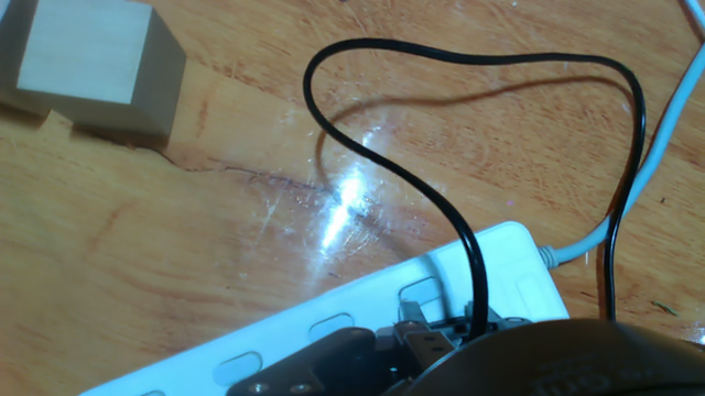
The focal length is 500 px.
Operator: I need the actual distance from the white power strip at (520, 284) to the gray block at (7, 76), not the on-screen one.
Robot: 24.4 cm
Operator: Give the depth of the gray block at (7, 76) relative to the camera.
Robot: 22.8 cm
